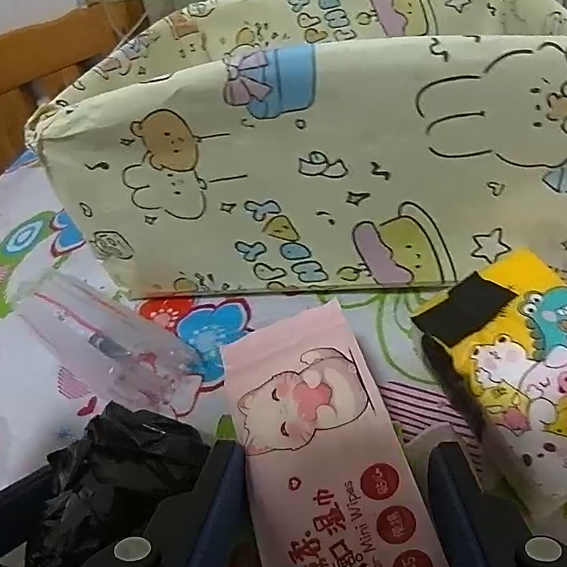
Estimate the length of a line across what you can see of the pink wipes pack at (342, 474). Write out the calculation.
True span ≈ 3.7 cm
Opposite edges: (251, 507), (402, 454)
Apparent span = √((402 - 251)² + (507 - 454)²) = 160 px
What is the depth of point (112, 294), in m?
0.23
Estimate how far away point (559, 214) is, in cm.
14.9
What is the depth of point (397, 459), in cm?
10.9
